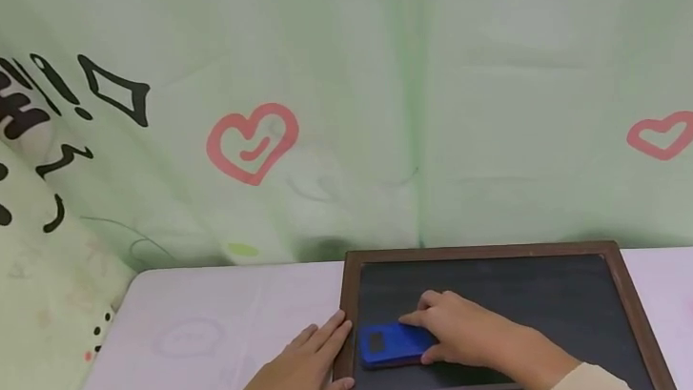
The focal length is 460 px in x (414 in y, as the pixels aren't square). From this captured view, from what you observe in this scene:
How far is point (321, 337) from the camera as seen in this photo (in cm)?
57.4

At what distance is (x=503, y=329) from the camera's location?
439 mm

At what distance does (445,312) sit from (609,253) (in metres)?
0.30

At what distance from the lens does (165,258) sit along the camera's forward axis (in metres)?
0.82

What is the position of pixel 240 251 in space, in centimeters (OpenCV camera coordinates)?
(-14.7, 8.9, 68.4)

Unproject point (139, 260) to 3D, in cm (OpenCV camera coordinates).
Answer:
(-33.8, 12.2, 82.3)

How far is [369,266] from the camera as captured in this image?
67.7 centimetres

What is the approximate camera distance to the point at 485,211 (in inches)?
24.14

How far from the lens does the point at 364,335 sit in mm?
568

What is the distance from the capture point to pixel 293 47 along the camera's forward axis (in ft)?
1.58

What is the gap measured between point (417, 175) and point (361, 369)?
27.6cm

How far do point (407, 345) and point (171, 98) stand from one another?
1.297 ft

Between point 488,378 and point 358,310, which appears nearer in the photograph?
point 488,378

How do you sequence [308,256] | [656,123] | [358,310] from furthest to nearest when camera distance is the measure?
[308,256] → [358,310] → [656,123]

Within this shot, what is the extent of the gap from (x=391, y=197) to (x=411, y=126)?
0.13 m

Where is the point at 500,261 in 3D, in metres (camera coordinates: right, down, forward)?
(0.226, 0.109, 0.656)

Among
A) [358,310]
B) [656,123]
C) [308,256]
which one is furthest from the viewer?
[308,256]

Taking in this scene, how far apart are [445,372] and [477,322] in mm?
117

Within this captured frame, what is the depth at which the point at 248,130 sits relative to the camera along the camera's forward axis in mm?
572

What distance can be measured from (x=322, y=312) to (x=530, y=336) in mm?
303

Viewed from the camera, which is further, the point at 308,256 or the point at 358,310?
the point at 308,256

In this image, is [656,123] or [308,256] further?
[308,256]

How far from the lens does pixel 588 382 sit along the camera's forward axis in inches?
14.50
